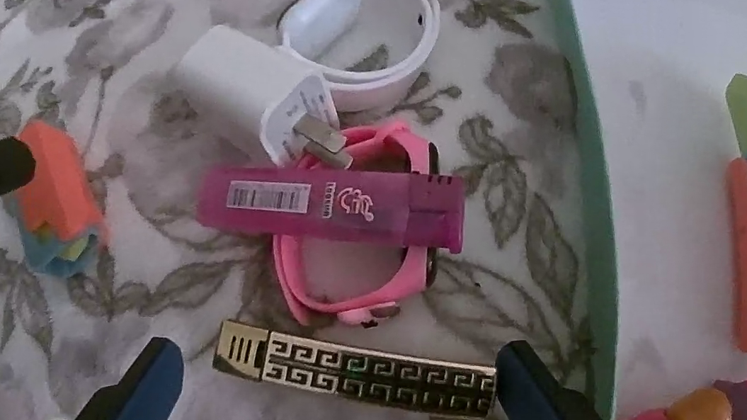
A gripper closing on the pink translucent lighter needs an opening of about 19 millimetres.
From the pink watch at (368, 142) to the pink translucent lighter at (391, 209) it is 31 millimetres.
